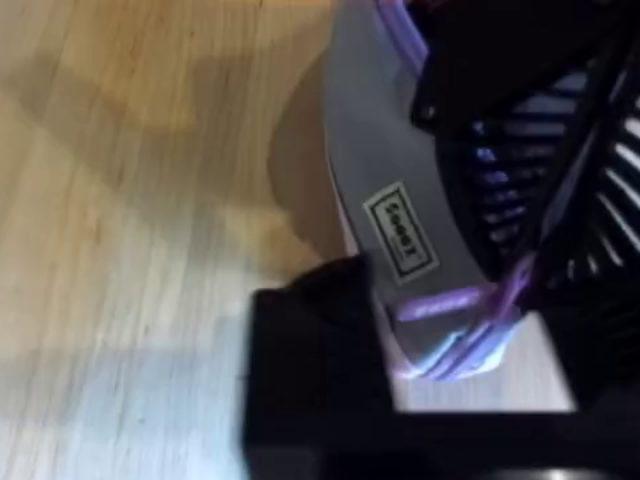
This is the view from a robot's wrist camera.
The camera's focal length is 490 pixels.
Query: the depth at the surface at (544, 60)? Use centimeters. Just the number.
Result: 11.6
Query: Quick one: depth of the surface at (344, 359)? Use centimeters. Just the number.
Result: 12.5
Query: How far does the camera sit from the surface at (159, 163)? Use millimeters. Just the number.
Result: 243
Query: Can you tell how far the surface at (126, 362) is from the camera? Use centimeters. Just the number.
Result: 21.1
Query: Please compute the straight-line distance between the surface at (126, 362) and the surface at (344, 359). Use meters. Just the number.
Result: 0.127
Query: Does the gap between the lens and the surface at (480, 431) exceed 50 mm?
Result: Yes.
